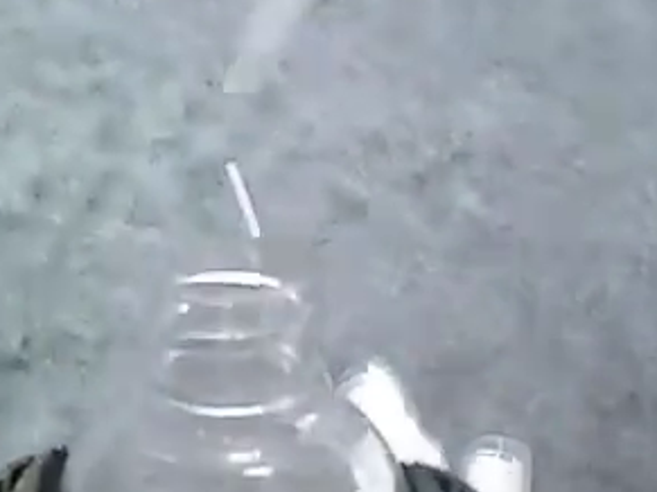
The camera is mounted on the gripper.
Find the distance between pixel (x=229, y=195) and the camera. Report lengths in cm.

27.7 cm

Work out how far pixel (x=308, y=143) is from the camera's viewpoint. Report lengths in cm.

29.4 cm

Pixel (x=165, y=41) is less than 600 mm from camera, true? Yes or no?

Yes

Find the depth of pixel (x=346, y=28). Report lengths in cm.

32.2 cm

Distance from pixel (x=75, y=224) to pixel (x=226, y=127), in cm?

5.4 cm

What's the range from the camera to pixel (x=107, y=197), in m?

0.268 m

